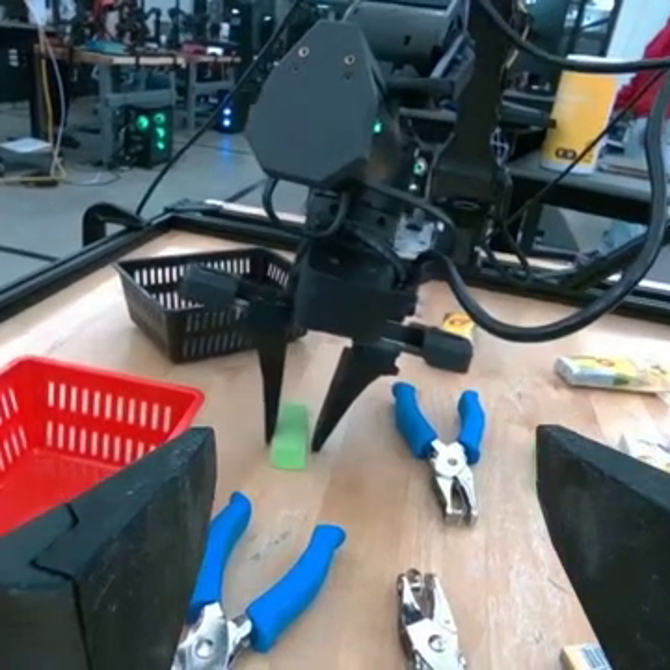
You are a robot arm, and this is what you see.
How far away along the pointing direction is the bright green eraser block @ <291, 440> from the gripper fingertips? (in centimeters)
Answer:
Looks like 24.2cm.
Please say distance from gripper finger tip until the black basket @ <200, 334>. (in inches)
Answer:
Something like 14.5in.
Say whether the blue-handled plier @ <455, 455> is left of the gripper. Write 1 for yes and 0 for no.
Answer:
0
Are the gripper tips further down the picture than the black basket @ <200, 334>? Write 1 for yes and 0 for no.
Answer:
1.
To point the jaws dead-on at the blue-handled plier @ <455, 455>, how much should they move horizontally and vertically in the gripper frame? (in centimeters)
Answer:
Go 7.7cm right and 13.8cm down.
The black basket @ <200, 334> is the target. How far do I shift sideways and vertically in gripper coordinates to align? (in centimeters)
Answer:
It's 9.9cm left and 9.6cm down in the gripper's frame.
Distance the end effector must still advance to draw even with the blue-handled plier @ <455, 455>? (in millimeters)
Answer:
About 233mm, forward only.
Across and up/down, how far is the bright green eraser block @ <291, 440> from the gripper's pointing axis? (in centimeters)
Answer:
Move 2.5cm left and 13.2cm down.
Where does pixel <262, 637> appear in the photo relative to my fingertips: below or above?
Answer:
Pixel <262, 637> appears below the fingertips in the photo.
